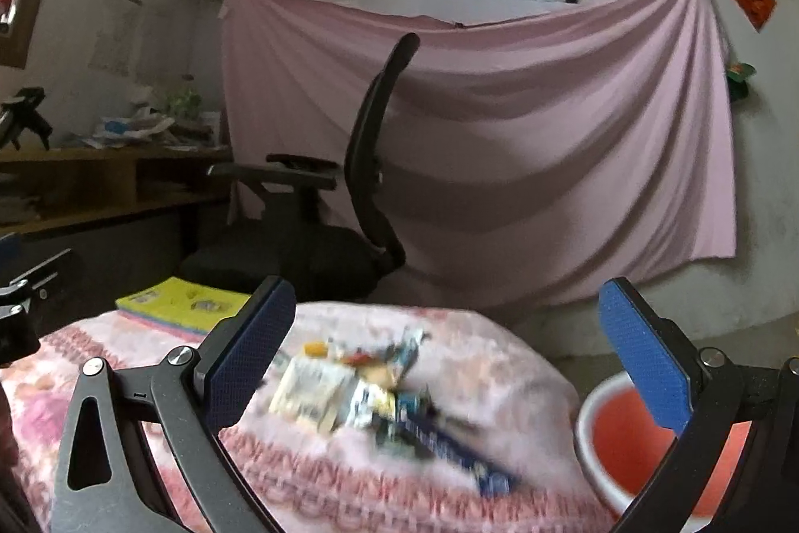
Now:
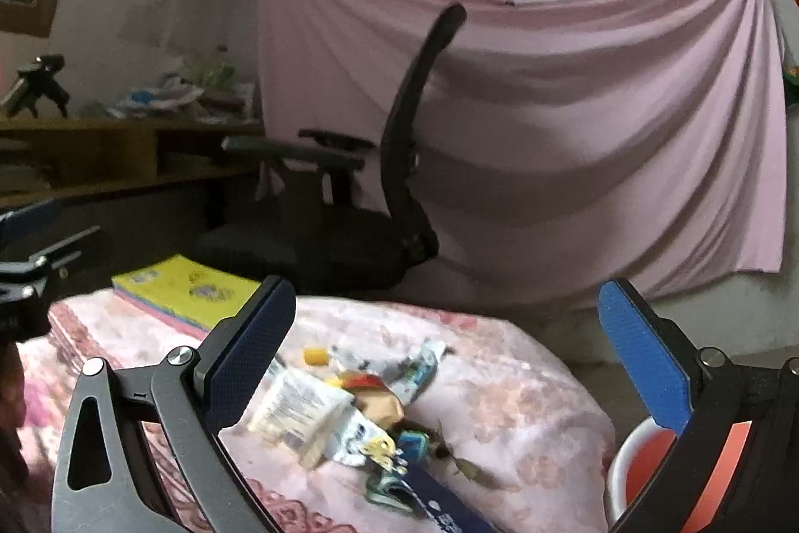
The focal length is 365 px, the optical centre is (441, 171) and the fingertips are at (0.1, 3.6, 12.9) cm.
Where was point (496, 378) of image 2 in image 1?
[469, 354]
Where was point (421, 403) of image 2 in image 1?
[408, 378]
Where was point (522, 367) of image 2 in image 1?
[490, 345]
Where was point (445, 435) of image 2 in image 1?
[433, 399]
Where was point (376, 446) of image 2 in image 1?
[381, 404]
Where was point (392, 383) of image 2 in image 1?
[382, 364]
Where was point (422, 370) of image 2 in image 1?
[405, 353]
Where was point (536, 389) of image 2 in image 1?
[503, 361]
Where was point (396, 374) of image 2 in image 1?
[385, 357]
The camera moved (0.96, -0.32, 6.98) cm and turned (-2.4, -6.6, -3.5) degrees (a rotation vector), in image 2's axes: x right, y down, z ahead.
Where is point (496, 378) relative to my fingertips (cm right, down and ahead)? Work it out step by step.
In image 1: (469, 354)
Lens distortion: too large to triangulate
Depth by eye ~ 29.3 cm
Right of the camera ~ 5.0 cm
Down from the camera ~ 18.9 cm
From the fingertips = (right, down, depth) - fingertips = (5.0, 18.9, 29.3) - (0.1, 3.6, 12.9) = (4.9, 15.3, 16.4) cm
Between the fingers? no
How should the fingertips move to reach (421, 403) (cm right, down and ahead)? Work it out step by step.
In image 1: (408, 378)
Lens distortion: too large to triangulate
Depth by eye ~ 26.0 cm
Right of the camera ~ -1.7 cm
Down from the camera ~ 19.4 cm
From the fingertips = (right, down, depth) - fingertips = (-1.7, 19.4, 26.0) - (0.1, 3.6, 12.9) = (-1.8, 15.8, 13.1) cm
Between the fingers? no
